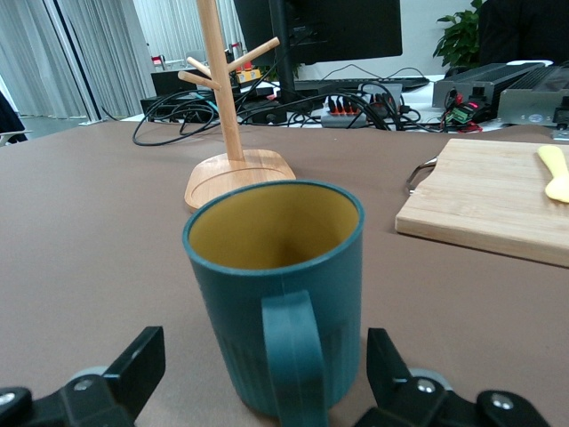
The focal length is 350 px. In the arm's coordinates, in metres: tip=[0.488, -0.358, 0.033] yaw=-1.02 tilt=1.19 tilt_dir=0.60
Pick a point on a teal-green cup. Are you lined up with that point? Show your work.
Teal-green cup: at (273, 248)
Going straight down, the gripper lands at: (276, 399)
Gap right in the image ~ 0.005 m
Gap up in the image ~ 0.057 m
Image right, in the arm's axes = (cos(yaw), sin(yaw)) = (cos(-1.02), sin(-1.02)) = (0.523, -0.852)
Image up, in the arm's axes = (-sin(yaw), cos(yaw)) = (0.852, 0.523)
Move = gap right * image right + gap up * image up = 0.005 * (0.523, -0.852) + 0.057 * (0.852, 0.523) = (0.051, 0.026) m
New position = tip + move = (0.488, -0.358) + (0.051, 0.026) = (0.539, -0.332) m
Length of the move = sqrt(0.051**2 + 0.026**2) = 0.057 m
Lined up (within 0.02 m)? 0.057 >= 0.02, so no
